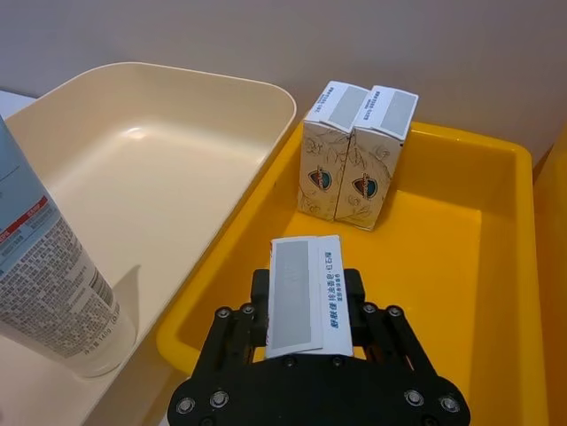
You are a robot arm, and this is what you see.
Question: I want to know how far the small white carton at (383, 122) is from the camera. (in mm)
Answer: ~235 mm.

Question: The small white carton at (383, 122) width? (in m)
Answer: ~0.034 m.

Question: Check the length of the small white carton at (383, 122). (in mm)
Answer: ~111 mm.

